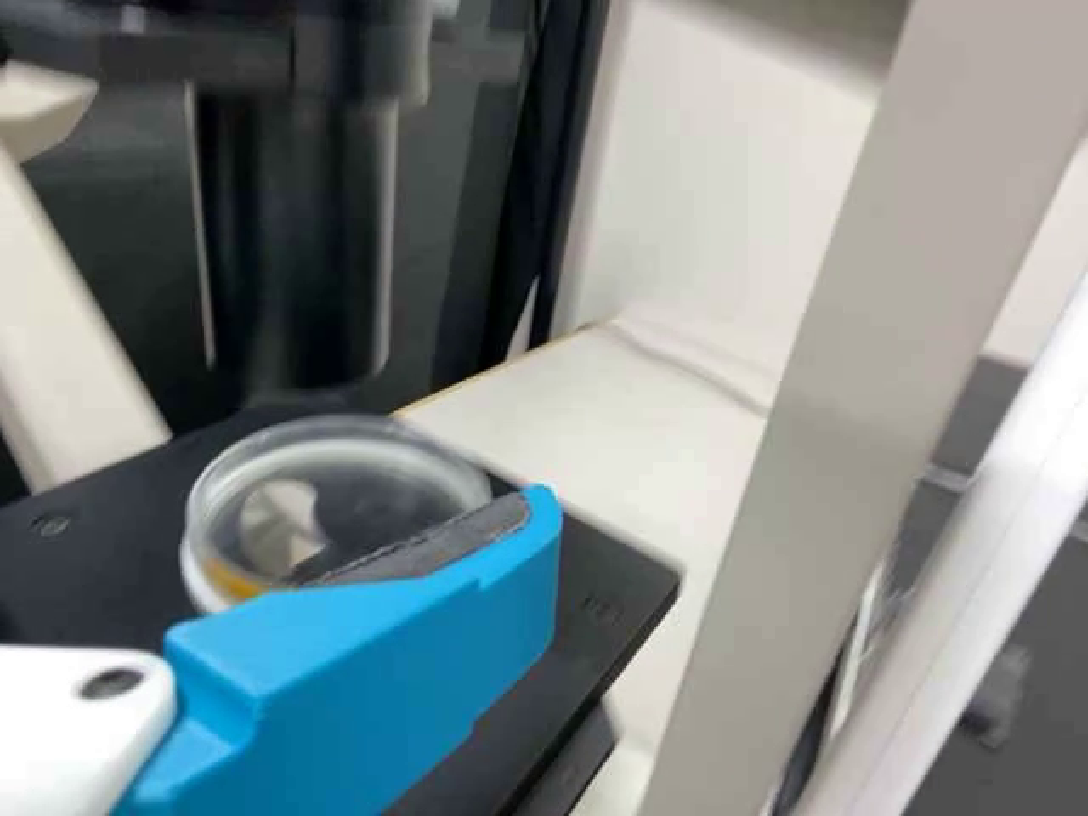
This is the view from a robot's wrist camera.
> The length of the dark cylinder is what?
Approximately 6.8cm.
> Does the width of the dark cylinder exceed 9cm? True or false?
False.
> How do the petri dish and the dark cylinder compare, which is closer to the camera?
The dark cylinder.
